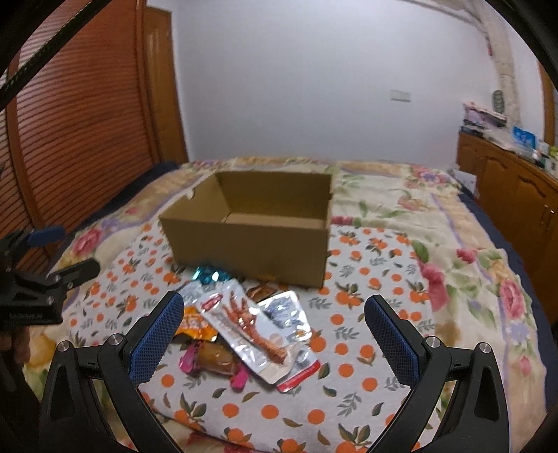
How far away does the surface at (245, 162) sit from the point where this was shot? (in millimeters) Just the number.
1090
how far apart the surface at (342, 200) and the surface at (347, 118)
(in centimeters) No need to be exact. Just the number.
122
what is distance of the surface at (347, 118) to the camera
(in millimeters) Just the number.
1555
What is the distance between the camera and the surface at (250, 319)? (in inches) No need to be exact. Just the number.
11
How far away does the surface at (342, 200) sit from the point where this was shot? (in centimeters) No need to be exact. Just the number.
70
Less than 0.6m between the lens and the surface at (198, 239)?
Yep.
